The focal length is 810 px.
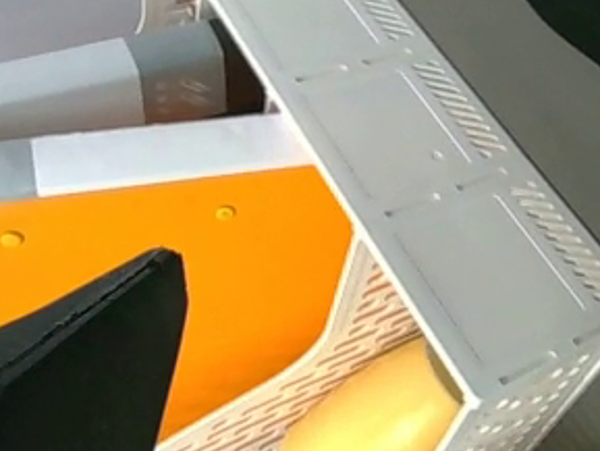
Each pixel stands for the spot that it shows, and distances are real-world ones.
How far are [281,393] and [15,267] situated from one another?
0.146m

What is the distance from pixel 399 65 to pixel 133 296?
274 mm

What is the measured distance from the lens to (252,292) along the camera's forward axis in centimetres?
40.5

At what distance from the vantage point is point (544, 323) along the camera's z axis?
0.304 metres

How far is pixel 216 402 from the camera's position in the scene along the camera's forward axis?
44.2cm

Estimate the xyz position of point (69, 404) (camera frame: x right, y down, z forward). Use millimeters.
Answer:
(-29, 22, 109)

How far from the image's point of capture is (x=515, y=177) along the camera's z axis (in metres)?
0.346

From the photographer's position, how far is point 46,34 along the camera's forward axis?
20.59 inches

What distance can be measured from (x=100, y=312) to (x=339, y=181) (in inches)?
8.67

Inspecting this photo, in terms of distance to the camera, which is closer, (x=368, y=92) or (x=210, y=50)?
(x=368, y=92)

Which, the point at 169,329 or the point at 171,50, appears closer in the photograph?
the point at 169,329

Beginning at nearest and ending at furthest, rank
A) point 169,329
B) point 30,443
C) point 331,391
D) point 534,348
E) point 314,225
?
point 30,443, point 169,329, point 534,348, point 314,225, point 331,391

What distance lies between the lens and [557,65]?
31.7 cm

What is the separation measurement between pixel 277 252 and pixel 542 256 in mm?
129

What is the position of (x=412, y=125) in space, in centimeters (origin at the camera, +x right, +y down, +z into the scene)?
(5.0, -4.4, 35.7)

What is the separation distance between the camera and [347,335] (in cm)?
40.3

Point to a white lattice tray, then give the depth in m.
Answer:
(422, 183), 0.338 m

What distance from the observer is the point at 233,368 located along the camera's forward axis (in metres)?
0.436
